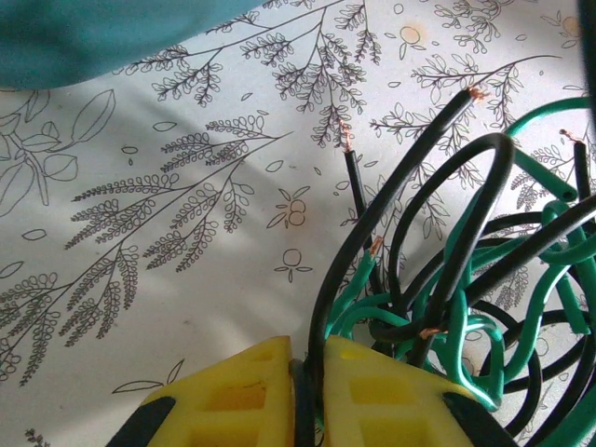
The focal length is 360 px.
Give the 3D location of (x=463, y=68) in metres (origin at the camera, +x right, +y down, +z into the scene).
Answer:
(0.068, -0.066, 0.151)

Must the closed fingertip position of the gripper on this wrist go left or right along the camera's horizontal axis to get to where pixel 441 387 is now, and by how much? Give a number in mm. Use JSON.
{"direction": "right", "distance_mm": 24}

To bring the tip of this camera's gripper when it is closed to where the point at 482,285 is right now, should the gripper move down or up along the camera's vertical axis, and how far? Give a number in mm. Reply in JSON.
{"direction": "up", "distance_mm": 22}

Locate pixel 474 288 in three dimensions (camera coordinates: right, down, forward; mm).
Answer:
(34, 13, 72)

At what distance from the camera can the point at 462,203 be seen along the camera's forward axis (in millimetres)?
131

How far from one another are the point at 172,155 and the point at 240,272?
42mm

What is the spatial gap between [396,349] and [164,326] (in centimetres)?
6.2

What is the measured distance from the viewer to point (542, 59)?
0.540 ft

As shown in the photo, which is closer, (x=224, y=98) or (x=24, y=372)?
(x=24, y=372)

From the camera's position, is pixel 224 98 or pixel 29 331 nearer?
pixel 29 331

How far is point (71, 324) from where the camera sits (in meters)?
0.093

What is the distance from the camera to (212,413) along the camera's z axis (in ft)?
0.197

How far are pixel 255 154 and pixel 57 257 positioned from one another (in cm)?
6.4

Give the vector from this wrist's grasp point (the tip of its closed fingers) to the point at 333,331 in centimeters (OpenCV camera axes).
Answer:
(0.7, -0.5, 0.7)

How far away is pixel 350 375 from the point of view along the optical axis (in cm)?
7.0

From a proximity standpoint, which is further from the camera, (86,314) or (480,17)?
(480,17)

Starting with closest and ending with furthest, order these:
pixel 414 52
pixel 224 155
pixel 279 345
1. pixel 279 345
2. pixel 224 155
3. pixel 414 52

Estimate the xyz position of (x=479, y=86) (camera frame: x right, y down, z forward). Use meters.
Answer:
(0.074, -0.058, 0.150)

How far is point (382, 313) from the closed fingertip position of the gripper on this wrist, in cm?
2.3

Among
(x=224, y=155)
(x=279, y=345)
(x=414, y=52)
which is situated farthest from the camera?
(x=414, y=52)

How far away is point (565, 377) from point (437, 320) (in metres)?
0.083

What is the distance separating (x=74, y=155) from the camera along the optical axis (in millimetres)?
105

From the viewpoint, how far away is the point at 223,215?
0.110m

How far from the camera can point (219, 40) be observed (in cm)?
12.8

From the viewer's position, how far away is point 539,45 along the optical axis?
167mm

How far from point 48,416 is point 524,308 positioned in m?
0.144

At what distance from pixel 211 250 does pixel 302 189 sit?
35 millimetres
